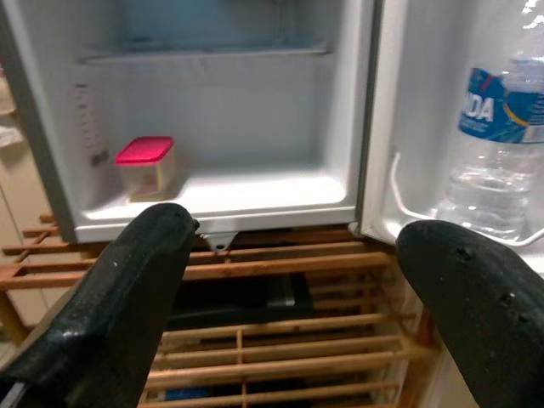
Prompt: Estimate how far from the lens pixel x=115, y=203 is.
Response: 486 millimeters.

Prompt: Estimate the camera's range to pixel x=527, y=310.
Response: 60 millimeters.

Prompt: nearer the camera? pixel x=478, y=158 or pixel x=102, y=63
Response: Pixel x=478, y=158.

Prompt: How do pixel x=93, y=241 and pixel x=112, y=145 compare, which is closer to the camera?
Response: Pixel x=93, y=241.

